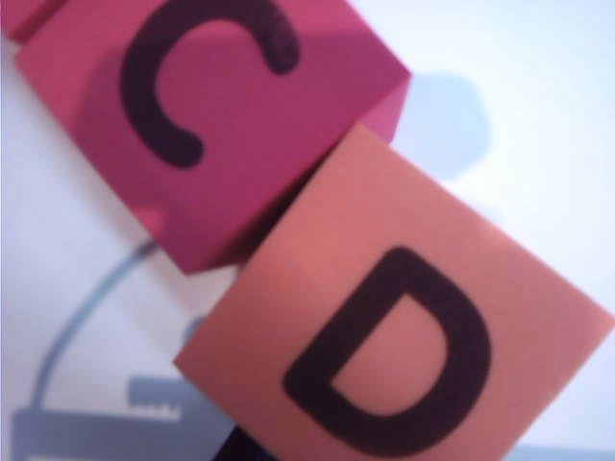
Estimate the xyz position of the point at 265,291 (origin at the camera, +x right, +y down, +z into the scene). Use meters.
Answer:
(-0.008, 0.010, 0.070)

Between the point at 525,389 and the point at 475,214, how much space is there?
2.7 centimetres

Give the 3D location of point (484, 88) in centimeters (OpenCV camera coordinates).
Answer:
(4.6, -3.7, 11.7)

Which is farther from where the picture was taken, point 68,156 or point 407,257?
point 68,156

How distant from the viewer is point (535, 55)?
4.53 inches

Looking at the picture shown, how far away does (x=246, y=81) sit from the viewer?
72mm

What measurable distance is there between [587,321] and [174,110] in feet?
0.235

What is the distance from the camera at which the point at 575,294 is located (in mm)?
64

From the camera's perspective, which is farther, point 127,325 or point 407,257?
point 127,325

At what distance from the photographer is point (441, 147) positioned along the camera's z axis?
11.8cm

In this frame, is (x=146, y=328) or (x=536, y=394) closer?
(x=536, y=394)

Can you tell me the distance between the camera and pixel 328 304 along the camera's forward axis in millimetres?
69

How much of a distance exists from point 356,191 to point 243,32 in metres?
0.032

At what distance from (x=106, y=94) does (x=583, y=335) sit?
0.276ft

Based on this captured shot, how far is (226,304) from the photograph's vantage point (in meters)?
0.071

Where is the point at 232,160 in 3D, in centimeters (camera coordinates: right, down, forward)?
(-1.3, -1.1, 7.2)

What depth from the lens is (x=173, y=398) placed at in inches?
4.97

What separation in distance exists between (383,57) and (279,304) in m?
0.043

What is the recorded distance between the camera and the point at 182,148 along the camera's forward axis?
0.239 feet

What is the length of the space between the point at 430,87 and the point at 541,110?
2.9 cm

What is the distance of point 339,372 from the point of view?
0.069m
